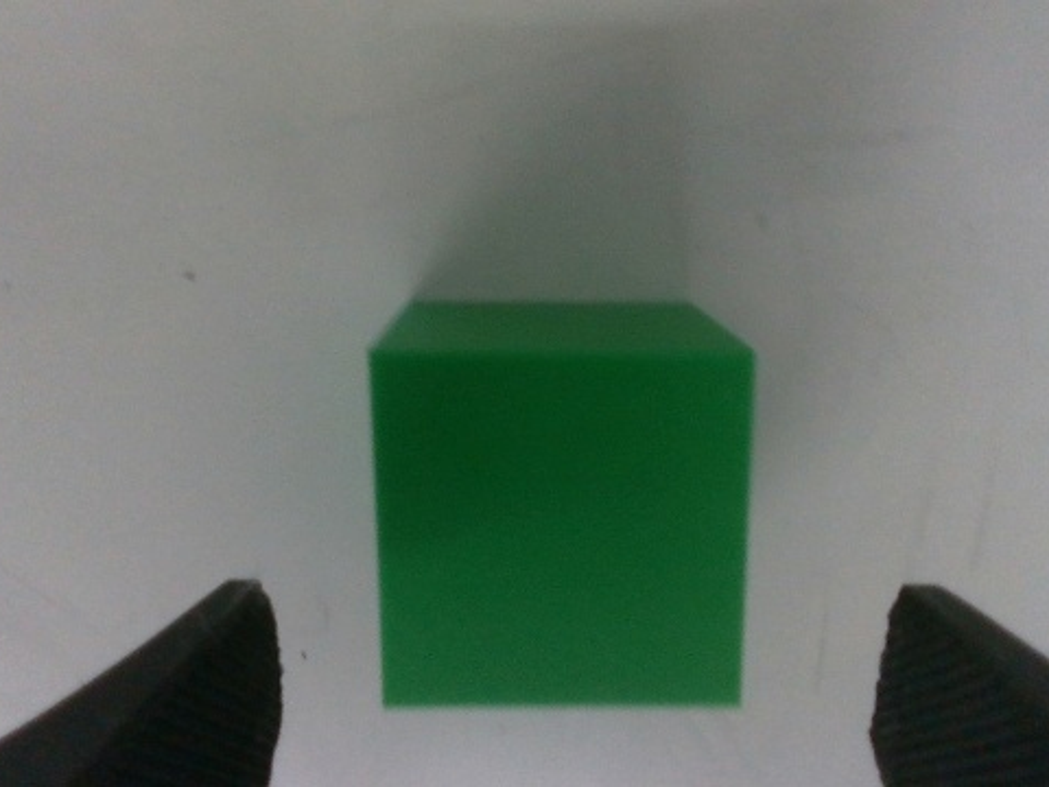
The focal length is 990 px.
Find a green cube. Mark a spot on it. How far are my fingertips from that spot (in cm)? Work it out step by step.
Where the fingertips would meet: pixel (582, 655), depth ≈ 11.9 cm
Green cube: pixel (560, 530), depth ≈ 14.1 cm
Ahead = object depth − fingertip depth = 14.1 − 11.9 = 2.2 cm
Right of the fingertips ≈ -0.2 cm
Down from the fingertips ≈ -1.2 cm
Distance = √(ahead² + right² + down²) = √(2.2² + (-0.2)² + (-1.2)²) = 2.5 cm
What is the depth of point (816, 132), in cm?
15.8
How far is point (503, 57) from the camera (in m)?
0.156
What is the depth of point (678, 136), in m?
0.159
